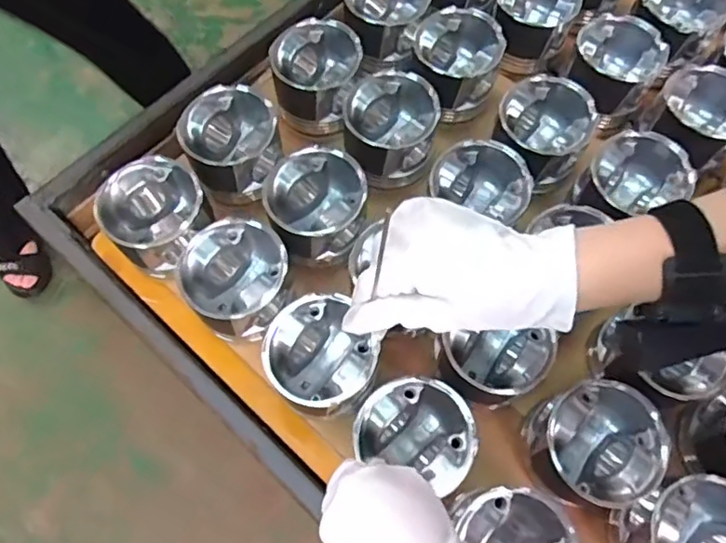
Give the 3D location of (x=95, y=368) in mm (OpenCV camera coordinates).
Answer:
(-552, 201, 1182)

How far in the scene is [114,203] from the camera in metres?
0.53

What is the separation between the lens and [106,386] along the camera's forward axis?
1.18m

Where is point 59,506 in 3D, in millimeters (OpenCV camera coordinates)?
(-560, 433, 1056)

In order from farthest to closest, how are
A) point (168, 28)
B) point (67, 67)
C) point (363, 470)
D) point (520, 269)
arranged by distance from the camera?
1. point (168, 28)
2. point (67, 67)
3. point (363, 470)
4. point (520, 269)

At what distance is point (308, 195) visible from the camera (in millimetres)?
556

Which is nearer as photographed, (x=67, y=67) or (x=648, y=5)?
(x=648, y=5)

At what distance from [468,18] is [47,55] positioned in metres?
1.12

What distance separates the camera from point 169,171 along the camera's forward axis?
536 millimetres

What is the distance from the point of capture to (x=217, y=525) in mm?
1093

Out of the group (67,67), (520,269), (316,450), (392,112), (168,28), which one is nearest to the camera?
(520,269)

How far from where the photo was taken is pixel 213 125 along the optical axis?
57.4 cm

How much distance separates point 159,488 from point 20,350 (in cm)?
40.4

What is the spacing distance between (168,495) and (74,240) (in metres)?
0.71

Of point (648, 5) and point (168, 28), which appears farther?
point (168, 28)

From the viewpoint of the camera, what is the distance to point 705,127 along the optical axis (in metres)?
0.59

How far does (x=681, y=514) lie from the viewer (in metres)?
0.43

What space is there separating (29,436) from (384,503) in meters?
1.01

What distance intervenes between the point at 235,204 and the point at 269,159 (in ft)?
0.20

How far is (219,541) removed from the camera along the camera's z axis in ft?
3.54

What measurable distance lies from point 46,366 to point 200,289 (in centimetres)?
83.8

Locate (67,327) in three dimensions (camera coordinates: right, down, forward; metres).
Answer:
(-0.620, 0.118, 1.201)

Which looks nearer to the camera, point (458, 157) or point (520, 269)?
point (520, 269)
